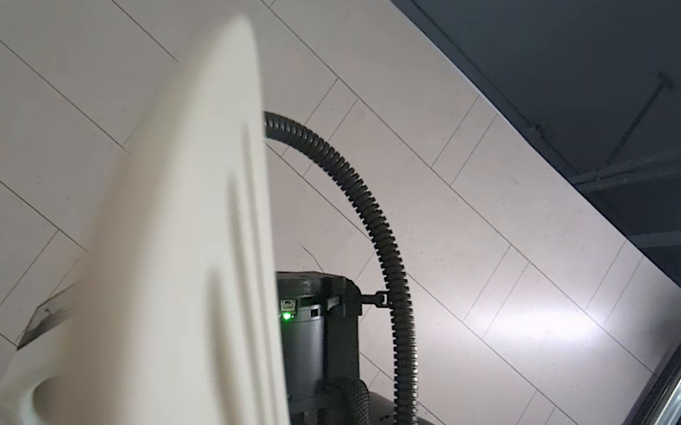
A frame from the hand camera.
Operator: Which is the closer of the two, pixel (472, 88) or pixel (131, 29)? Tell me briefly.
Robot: Between pixel (472, 88) and pixel (131, 29), the one more in the foreground is pixel (131, 29).
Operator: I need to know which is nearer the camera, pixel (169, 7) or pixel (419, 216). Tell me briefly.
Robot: Weighing pixel (169, 7) against pixel (419, 216) for camera distance, the nearer is pixel (169, 7).
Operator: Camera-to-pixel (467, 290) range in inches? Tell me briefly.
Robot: Along the camera's viewing axis, pixel (467, 290) is 29.5 inches out.
